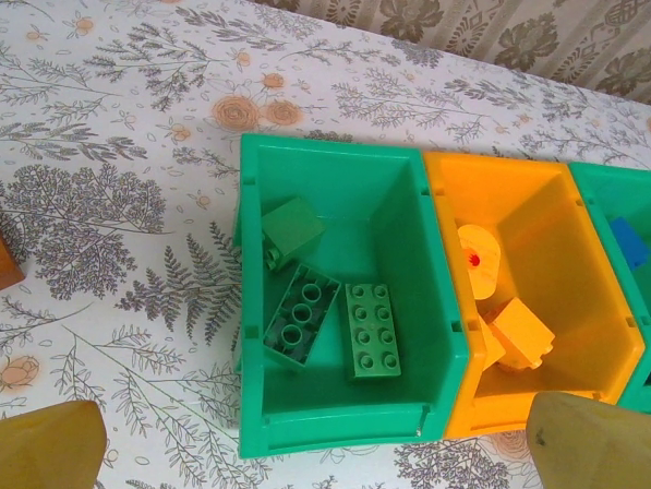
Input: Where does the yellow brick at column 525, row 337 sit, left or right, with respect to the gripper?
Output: Right.
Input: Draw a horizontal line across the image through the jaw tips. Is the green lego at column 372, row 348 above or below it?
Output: Above.
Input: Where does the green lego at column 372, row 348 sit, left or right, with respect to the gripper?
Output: Right.
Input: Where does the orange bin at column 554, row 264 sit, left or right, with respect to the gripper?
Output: Right.
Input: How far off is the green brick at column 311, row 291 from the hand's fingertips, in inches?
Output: 7.7 in.
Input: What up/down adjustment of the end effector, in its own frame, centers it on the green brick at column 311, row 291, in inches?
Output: 2.9 in down.
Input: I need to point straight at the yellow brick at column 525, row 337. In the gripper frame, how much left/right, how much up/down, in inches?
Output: 5.8 in right, then 4.0 in down.
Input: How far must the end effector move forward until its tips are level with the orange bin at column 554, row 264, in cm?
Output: 21.1 cm.
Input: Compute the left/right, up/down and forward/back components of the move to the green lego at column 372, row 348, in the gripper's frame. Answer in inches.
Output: 1.6 in right, then 3.9 in down, then 6.2 in forward.
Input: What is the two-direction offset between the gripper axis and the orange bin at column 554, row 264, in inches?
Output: 7.1 in right, then 2.6 in down.
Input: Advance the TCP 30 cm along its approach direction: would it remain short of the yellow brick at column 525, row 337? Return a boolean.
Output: False
